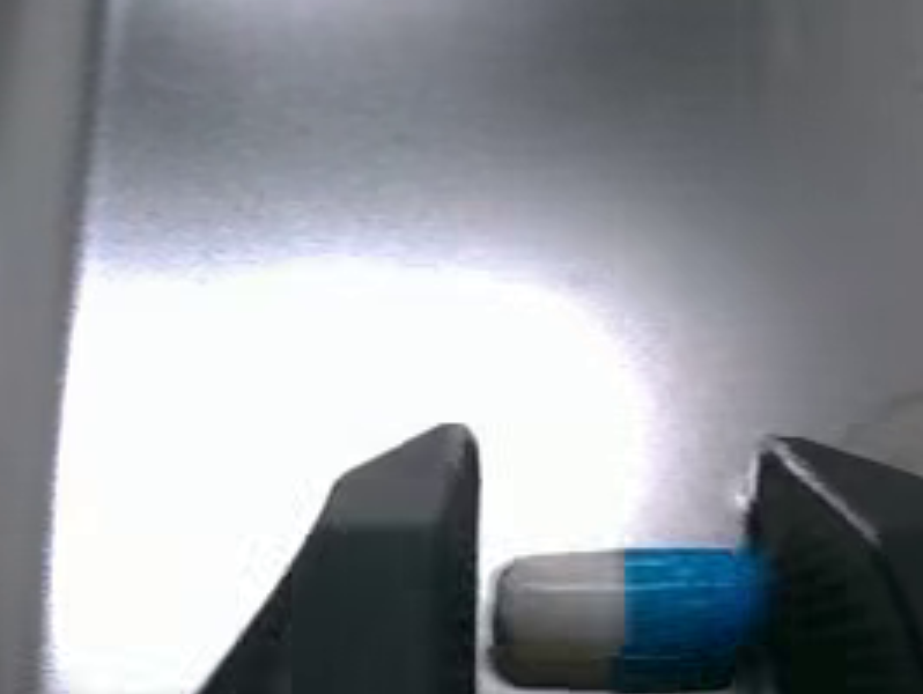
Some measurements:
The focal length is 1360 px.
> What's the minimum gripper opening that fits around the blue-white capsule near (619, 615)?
Something like 0.010m.
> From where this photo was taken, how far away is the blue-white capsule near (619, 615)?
Somewhere near 0.097m.
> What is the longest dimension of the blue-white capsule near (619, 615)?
Approximately 0.019m.
